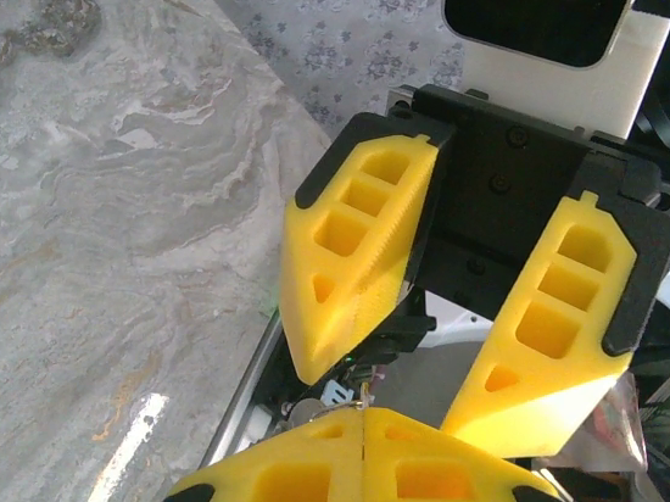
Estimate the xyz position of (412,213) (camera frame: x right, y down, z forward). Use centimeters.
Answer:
(2.0, -1.0, 12.4)

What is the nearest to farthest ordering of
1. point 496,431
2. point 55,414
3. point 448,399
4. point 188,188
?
point 496,431
point 55,414
point 188,188
point 448,399

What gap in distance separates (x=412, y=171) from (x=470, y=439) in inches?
2.50

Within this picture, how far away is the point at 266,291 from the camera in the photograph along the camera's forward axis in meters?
0.492

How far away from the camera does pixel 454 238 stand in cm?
15.6

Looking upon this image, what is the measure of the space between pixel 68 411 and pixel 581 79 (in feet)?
1.183

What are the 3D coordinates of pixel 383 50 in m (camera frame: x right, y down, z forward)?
(0.061, -0.254, 0.606)

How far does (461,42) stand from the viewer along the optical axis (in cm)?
57.0

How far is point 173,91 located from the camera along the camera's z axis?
18.97 inches

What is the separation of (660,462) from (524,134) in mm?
3569

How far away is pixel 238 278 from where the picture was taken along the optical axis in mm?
471

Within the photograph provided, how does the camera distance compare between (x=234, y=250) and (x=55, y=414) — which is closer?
(x=55, y=414)

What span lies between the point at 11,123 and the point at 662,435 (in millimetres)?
3904

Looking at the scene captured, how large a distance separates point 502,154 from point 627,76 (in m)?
0.035

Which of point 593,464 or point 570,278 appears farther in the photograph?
point 593,464

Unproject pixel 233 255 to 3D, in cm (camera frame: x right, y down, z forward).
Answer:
(-10.0, 0.4, 47.5)

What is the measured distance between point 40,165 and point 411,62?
433 millimetres

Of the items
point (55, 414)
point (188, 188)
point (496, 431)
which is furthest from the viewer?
point (188, 188)

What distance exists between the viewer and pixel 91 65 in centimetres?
42.6

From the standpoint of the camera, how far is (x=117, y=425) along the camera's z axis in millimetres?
352

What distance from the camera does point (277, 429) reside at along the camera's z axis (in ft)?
1.482

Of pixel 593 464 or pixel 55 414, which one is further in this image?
pixel 593 464

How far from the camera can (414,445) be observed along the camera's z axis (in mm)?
74
